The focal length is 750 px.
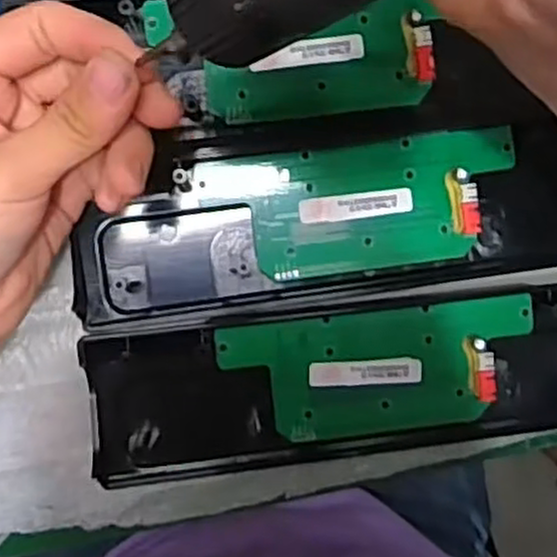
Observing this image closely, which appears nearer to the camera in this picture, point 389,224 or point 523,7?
point 523,7

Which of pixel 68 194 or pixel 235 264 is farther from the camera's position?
pixel 235 264

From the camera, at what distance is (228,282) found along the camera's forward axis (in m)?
0.33

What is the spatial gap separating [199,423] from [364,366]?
75 mm

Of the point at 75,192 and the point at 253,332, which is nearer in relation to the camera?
the point at 75,192

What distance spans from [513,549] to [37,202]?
1103 mm

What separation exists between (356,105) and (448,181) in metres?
0.05

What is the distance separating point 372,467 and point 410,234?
0.11m

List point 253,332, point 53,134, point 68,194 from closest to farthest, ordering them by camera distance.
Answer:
point 53,134 < point 68,194 < point 253,332

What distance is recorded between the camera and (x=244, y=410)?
0.33 m

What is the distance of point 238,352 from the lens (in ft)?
1.05

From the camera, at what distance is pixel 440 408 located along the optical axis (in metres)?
0.33

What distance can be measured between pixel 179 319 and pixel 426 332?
107mm

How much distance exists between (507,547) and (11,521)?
996 mm

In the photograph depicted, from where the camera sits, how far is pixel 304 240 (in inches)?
12.61

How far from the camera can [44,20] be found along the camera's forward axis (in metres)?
0.24

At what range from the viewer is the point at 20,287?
0.867ft

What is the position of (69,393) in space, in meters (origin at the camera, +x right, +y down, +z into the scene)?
(-0.088, 0.049, 0.326)

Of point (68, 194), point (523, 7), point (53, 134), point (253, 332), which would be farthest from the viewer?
point (253, 332)

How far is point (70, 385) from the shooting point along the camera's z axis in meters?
0.33

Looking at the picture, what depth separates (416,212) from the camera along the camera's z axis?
1.060 ft

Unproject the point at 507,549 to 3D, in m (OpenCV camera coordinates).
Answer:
(0.353, 0.417, 1.151)

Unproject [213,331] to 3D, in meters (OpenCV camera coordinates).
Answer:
(-0.027, 0.022, 0.320)
